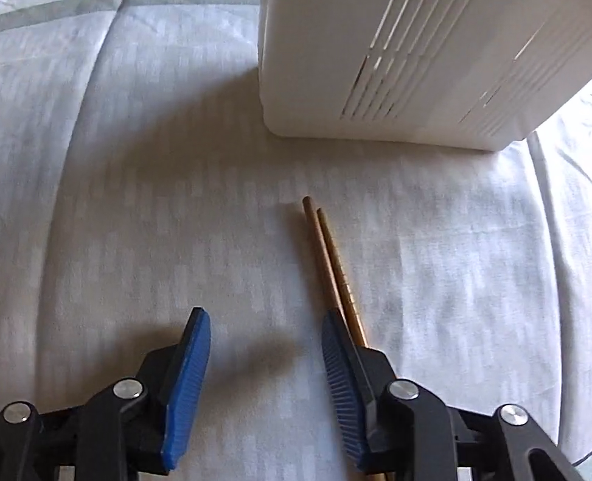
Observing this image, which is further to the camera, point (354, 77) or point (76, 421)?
point (354, 77)

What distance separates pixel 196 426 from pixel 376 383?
71mm

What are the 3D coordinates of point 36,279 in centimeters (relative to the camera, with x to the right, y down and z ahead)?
(-10.3, 1.7, 12.4)

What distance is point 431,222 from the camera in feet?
0.518

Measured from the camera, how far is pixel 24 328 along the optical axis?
0.117 m

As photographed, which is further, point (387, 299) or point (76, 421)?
point (387, 299)

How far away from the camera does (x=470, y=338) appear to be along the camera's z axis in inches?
5.71

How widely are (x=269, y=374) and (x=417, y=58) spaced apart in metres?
0.120

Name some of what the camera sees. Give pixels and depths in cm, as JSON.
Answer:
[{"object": "white holder", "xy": [421, 42], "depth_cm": 10.1}, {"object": "tablecloth", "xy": [25, 194], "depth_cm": 13.2}]

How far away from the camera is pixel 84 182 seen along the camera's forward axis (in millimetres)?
139

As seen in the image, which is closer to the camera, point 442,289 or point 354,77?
point 354,77

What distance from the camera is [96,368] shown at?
0.390 ft

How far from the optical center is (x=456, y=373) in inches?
5.51

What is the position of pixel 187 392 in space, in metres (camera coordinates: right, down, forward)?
(-0.027, 0.038, 0.086)

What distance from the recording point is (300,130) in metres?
0.153

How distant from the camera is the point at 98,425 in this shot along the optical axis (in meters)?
0.064

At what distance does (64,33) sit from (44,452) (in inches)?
8.29

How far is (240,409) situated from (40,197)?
0.120m
